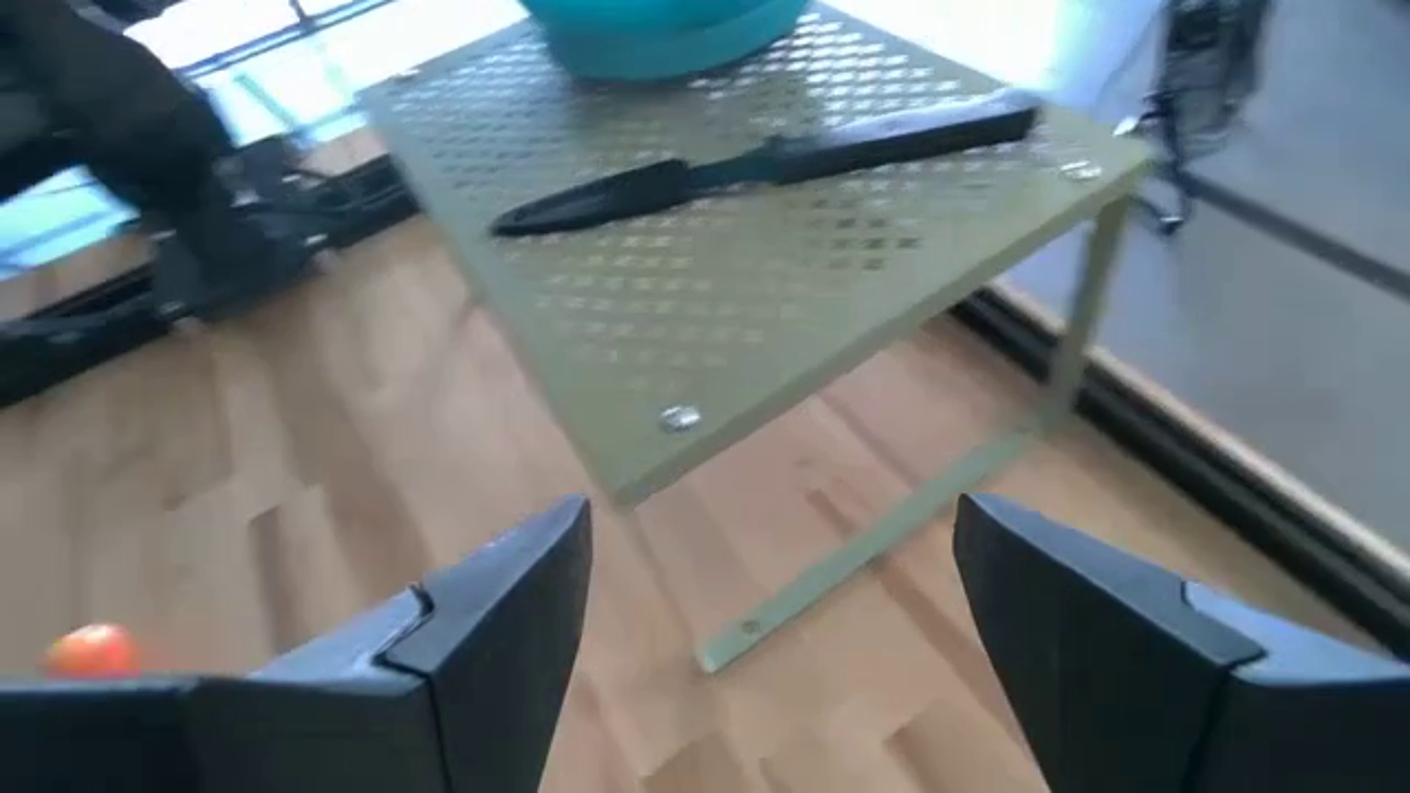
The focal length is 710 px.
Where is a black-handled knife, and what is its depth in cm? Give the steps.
Position in the image: (992, 120)
Edge pixels: (495, 223), (1038, 108)
Span in the image = sqrt((1038 - 495)^2 + (223 - 108)^2) = 555 px
Actual span: about 21.3 cm
Distance = focal length * actual span / span in the image = 710 * 21.3 / 555 = 27.2 cm
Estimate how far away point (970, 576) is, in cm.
10.1
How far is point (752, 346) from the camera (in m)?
0.23
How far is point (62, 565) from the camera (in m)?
0.41
